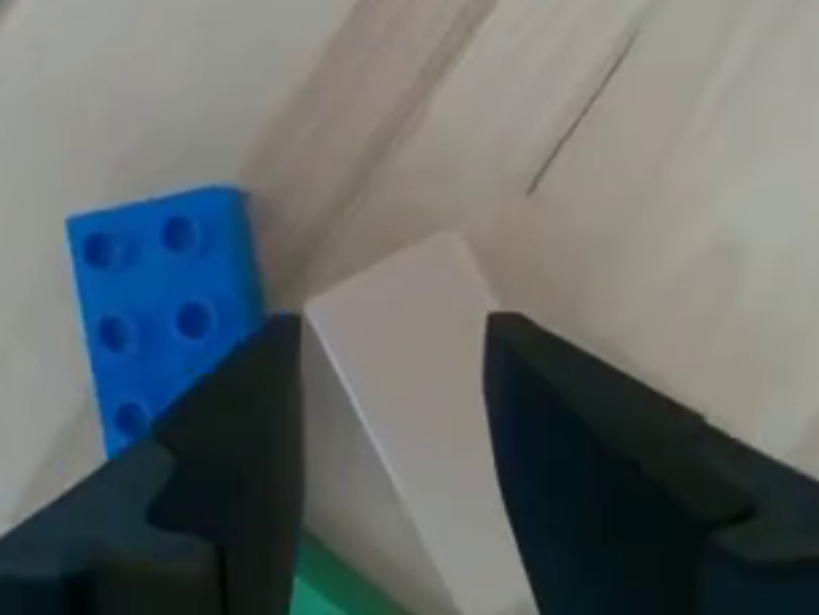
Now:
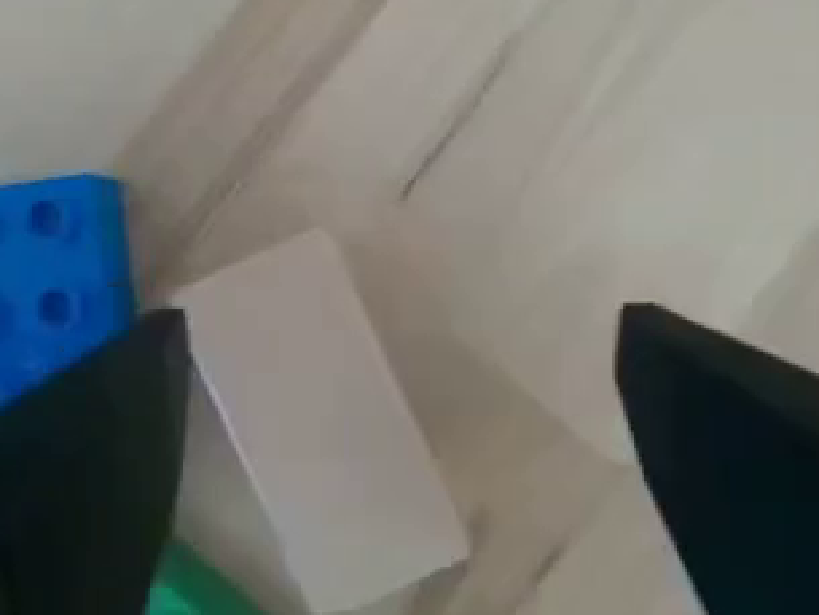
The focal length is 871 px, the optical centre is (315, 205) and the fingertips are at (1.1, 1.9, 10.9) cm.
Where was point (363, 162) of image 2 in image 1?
[487, 160]
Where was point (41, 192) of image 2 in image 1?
[173, 207]
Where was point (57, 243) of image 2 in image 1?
[191, 257]
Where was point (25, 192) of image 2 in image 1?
[158, 207]
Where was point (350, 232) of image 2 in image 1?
[479, 230]
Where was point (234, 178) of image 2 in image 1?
[360, 182]
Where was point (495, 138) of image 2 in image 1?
[619, 130]
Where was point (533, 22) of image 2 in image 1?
[653, 6]
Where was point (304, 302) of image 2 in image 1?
[439, 304]
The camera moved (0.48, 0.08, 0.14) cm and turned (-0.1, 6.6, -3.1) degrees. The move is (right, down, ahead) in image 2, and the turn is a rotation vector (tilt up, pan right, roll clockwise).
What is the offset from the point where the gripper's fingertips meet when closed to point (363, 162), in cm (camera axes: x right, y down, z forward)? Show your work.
In image 1: (487, 160)
Lens distortion: small
With the camera's turn undone = (487, 160) rotated by (0.1, -6.6, 3.1) degrees = (387, 166)
Disparity in x = 387 - 363 = 24 px
Pixels from centre = 387 - 315 = 72 px
Depth = (focal length * move right - pixels from centre * move ahead) / disparity = (871 * 0.48 - 72 * 0.14) / 24 = (418.08 - 10.08) / 24 = 408 / 24 = 17.0 cm
Right of the camera = (x - centre x) * depth / focal length = (363 - 315) * 17.0 / 871 = 0.9 cm
Down from the camera = (y - centre y) * depth / focal length = (162 - 205) * 17.0 / 871 = -0.8 cm
Offset = (right, down, depth) - fingertips = (0.9, -0.8, 17.0) - (1.1, 1.9, 10.9) = (-0.2, -2.7, 6.1) cm
Between the fingers? no
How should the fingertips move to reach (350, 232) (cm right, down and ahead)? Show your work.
In image 1: (479, 230)
Lens distortion: small
With the camera's turn undone = (479, 230) rotated by (0.1, -6.6, 3.1) degrees = (375, 234)
Disparity in x = 375 - 350 = 25 px
Pixels from centre = 375 - 315 = 60 px
Depth = (focal length * move right - pixels from centre * move ahead) / disparity = (871 * 0.48 - 60 * 0.14) / 25 = (418.08 - 8.4) / 25 = 409.68 / 25 = 16.4 cm
Right of the camera = (x - centre x) * depth / focal length = (350 - 315) * 16.4 / 871 = 0.7 cm
Down from the camera = (y - centre y) * depth / focal length = (232 - 205) * 16.4 / 871 = 0.5 cm
Offset = (right, down, depth) - fingertips = (0.7, 0.5, 16.4) - (1.1, 1.9, 10.9) = (-0.4, -1.4, 5.5) cm
Between the fingers? no
